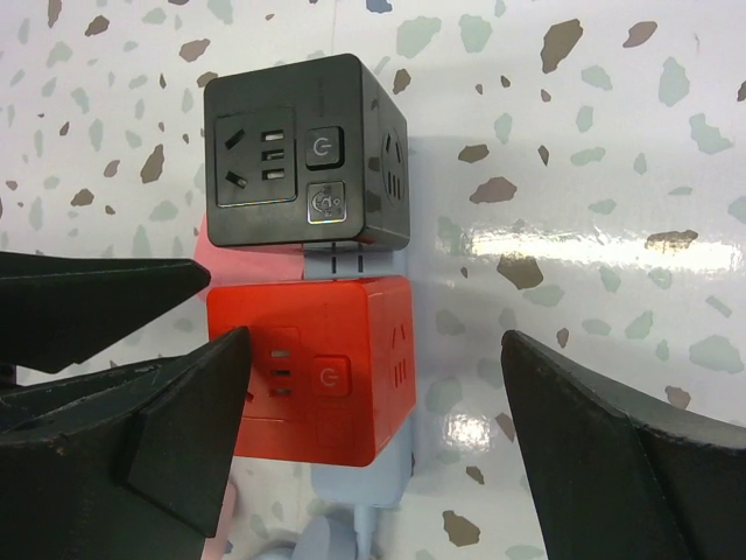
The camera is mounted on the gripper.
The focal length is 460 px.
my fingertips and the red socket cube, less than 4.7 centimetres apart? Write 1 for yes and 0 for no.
1

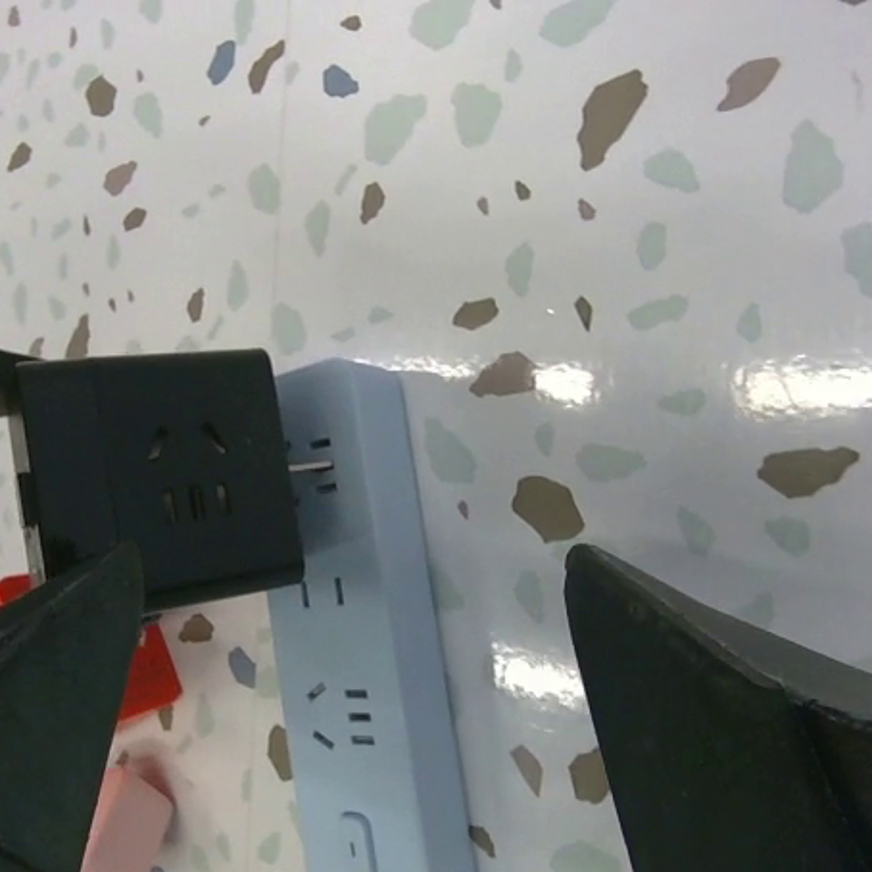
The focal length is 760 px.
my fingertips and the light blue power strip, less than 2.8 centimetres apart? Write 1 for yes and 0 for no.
0

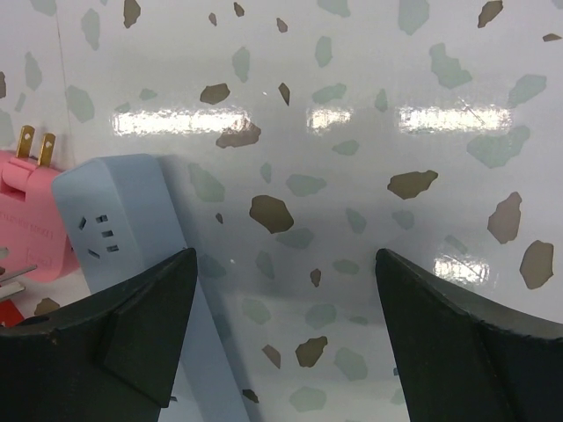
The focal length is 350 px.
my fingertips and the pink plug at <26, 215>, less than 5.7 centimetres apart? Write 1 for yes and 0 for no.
0

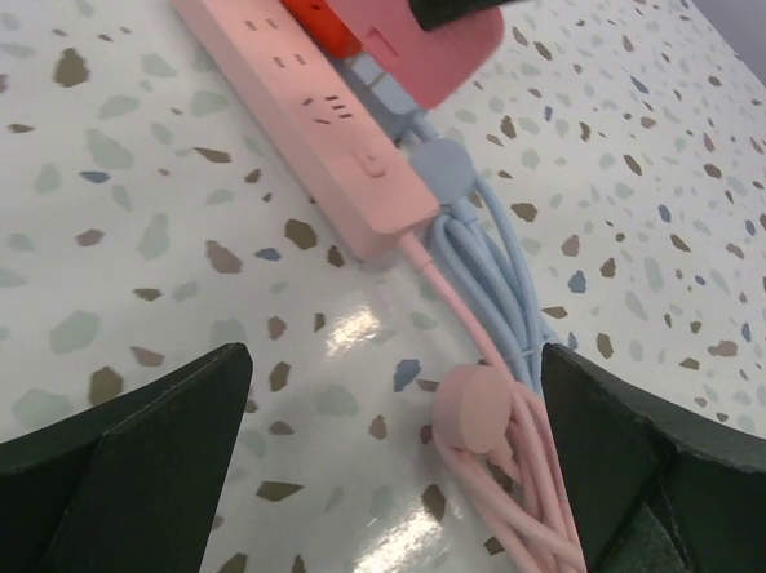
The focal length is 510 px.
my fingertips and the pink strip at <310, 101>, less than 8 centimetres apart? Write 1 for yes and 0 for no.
0

